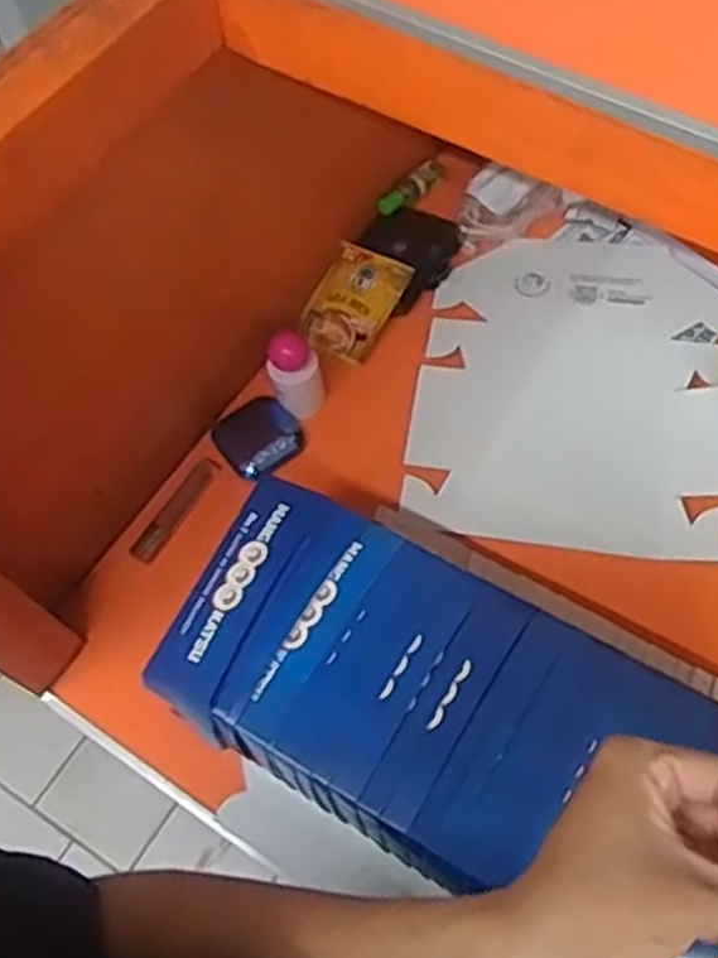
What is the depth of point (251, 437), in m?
0.844
